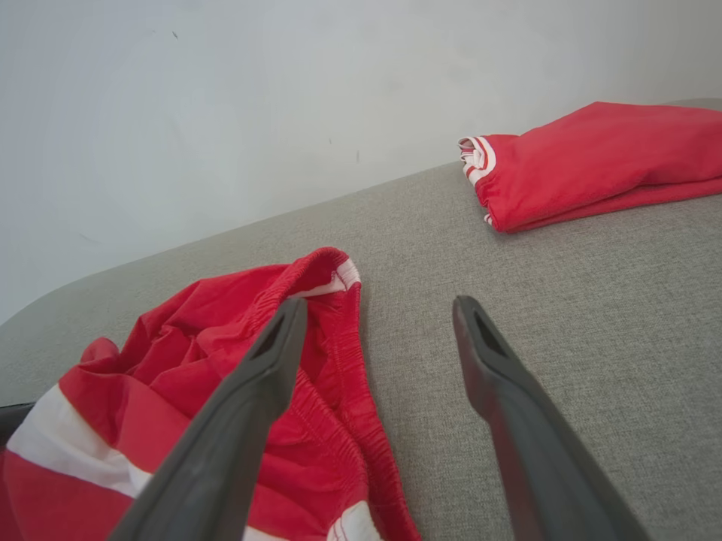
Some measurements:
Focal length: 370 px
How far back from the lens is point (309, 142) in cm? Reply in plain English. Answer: The z-distance from the camera to point (309, 142) is 56.9 centimetres.
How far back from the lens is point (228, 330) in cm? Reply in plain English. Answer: The z-distance from the camera to point (228, 330) is 19.8 centimetres.
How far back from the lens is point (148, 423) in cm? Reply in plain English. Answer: The z-distance from the camera to point (148, 423) is 17.8 centimetres.
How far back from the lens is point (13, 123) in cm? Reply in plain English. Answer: The z-distance from the camera to point (13, 123) is 61.4 centimetres.
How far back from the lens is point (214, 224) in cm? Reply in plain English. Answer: The z-distance from the camera to point (214, 224) is 67.2 centimetres.
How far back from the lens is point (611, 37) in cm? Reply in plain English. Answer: The z-distance from the camera to point (611, 37) is 43.5 centimetres.
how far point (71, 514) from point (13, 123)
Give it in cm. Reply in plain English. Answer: Point (13, 123) lies at a distance from point (71, 514) of about 71.4 centimetres.
